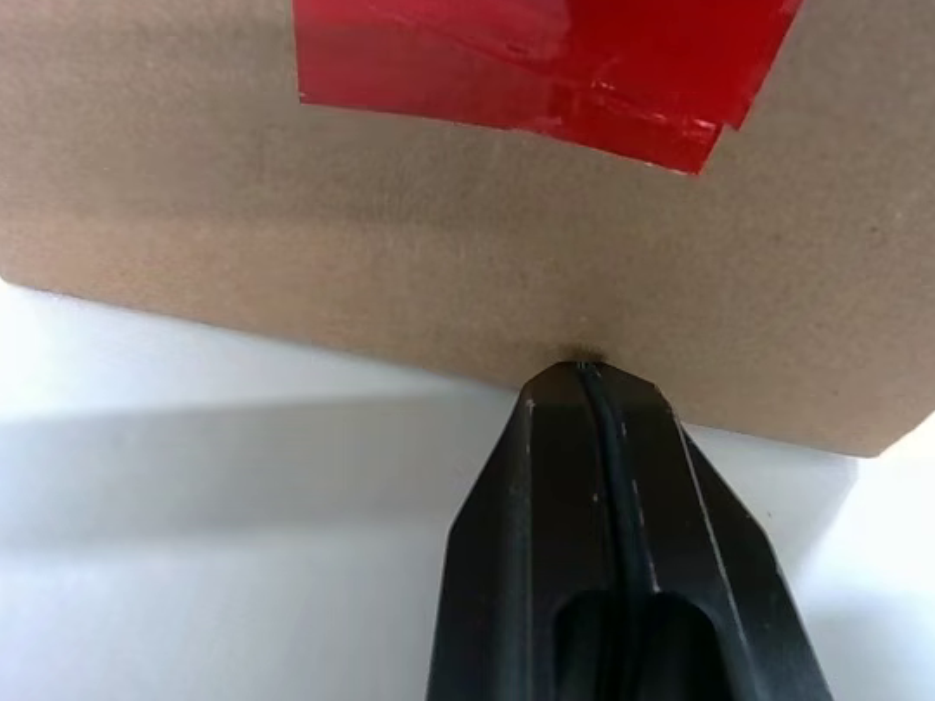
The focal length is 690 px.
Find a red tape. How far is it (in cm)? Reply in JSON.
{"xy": [549, 21], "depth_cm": 5.9}
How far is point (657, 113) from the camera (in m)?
0.064
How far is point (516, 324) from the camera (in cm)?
9.0
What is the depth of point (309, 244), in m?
0.085
